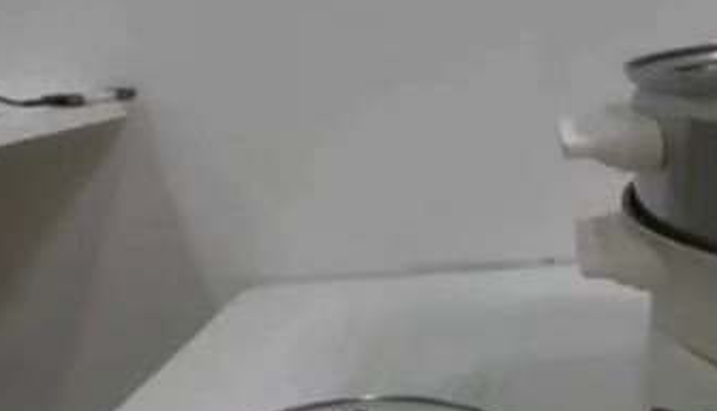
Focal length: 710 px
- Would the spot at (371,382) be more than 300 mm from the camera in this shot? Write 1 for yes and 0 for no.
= 1
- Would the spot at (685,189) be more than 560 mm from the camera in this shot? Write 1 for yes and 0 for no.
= 0
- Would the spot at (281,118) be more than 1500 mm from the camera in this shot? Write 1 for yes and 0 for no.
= 0
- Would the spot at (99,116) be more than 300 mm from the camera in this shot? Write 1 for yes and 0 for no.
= 1
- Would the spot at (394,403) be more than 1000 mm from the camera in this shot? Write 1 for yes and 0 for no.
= 0
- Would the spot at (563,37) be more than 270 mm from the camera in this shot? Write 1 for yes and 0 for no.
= 1
